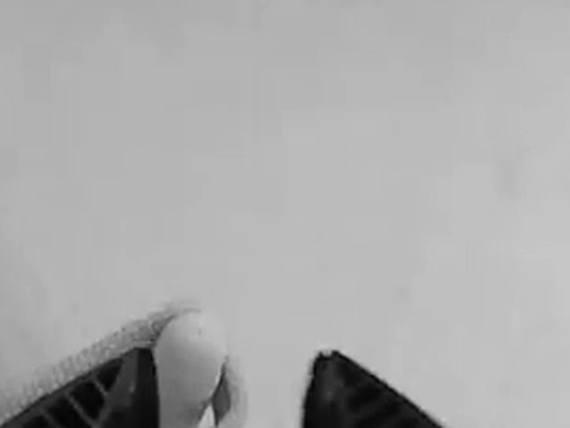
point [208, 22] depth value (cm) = 46
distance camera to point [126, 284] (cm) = 40
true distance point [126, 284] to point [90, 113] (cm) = 9
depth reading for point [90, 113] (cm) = 43
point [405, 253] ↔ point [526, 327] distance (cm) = 6
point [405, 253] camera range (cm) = 42
